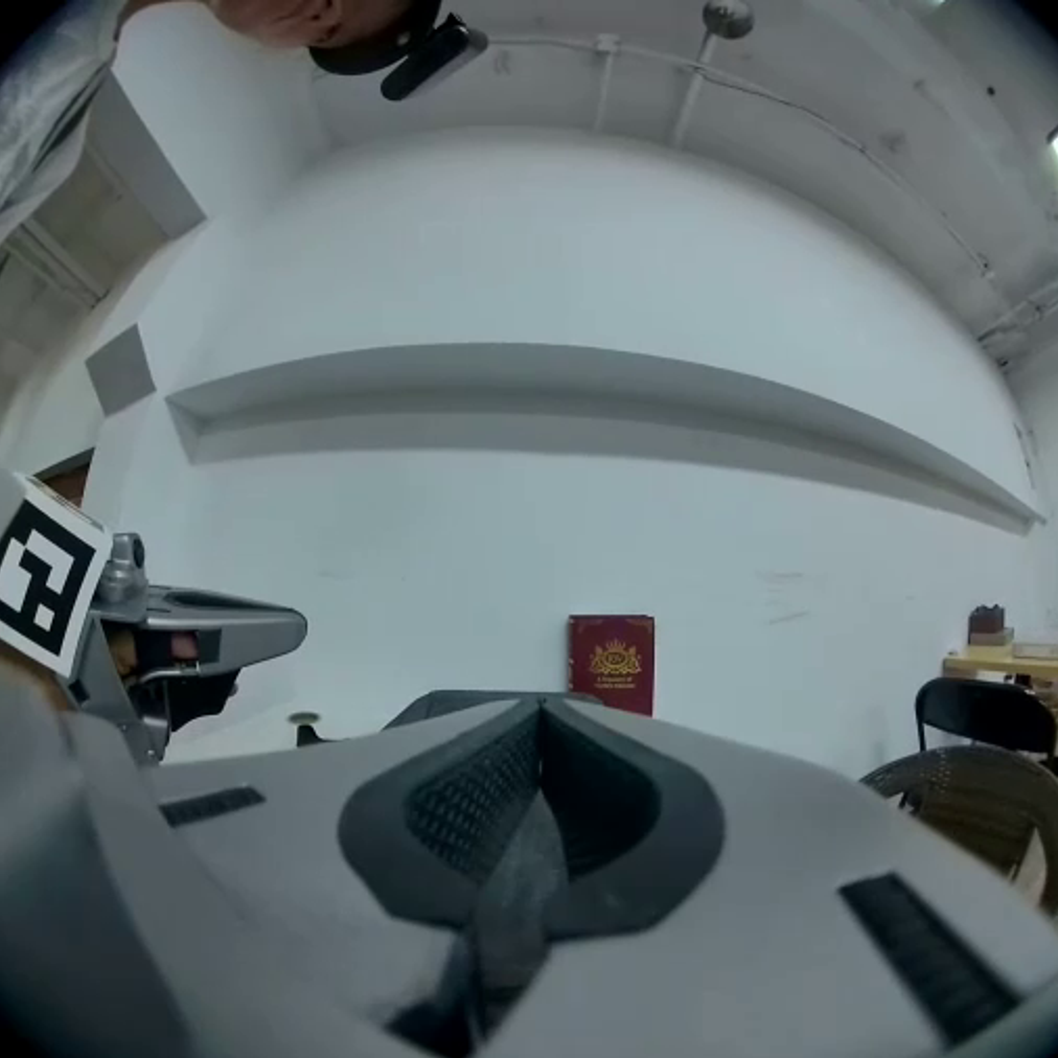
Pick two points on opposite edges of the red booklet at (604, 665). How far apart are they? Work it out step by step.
Real size ≈ 16.0 cm
Opposite edges: (569, 665), (653, 665)
Apparent size = 653 - 569 = 84 px
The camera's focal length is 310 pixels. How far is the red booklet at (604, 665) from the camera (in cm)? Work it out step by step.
Depth = focal length × real size / apparent size = 310 × 16.0 / 84 = 59.0 cm
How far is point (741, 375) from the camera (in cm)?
57.4
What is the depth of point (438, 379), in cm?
64.7
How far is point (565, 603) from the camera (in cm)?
63.6
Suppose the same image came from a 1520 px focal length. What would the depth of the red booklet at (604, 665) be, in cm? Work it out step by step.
Depth = focal length × real size / apparent size = 1520 × 16.0 / 84 = 289.5 cm
